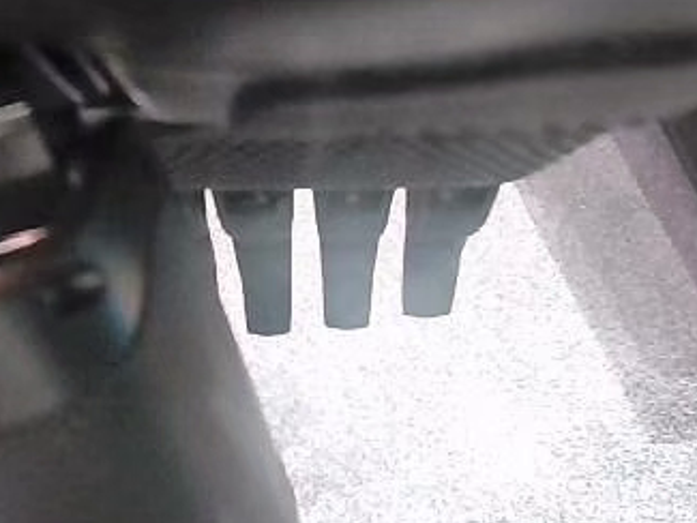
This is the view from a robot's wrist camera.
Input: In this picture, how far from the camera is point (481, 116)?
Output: 6.5 centimeters
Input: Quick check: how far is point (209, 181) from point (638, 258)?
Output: 66.5 centimeters
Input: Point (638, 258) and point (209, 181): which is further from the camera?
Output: point (638, 258)
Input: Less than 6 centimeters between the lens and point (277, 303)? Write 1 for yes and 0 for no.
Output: 0
